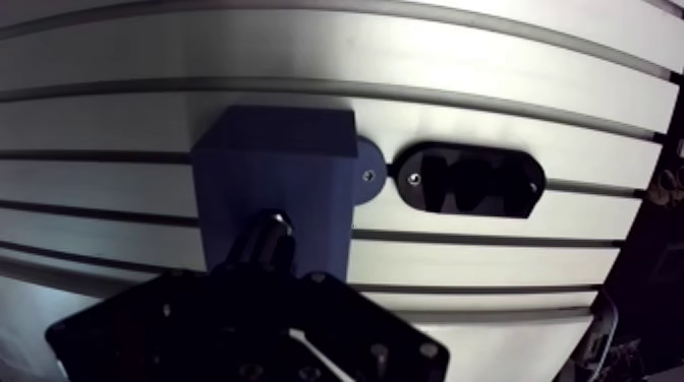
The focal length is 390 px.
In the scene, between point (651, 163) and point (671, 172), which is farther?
point (671, 172)

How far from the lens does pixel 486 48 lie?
0.204 metres

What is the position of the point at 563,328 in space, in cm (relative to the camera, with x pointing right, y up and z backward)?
(20.9, -11.8, -30.5)

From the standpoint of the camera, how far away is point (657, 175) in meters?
1.206

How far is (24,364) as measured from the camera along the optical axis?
37.6 cm

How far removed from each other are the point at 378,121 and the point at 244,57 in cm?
8.7

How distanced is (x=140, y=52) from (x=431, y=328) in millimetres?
297

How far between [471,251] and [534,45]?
153 mm

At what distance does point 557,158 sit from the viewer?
0.237m

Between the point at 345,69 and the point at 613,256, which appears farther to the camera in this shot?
the point at 613,256

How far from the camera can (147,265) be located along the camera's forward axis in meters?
0.296

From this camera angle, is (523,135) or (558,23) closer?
(558,23)

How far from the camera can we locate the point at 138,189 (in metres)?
0.253

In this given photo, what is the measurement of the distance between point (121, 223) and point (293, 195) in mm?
176

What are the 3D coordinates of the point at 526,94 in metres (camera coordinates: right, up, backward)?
(0.117, 0.067, -0.216)

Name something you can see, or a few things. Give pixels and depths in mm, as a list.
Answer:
- black oblong holder (469, 183): 211 mm

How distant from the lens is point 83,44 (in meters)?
0.199

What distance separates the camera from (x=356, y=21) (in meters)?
0.199
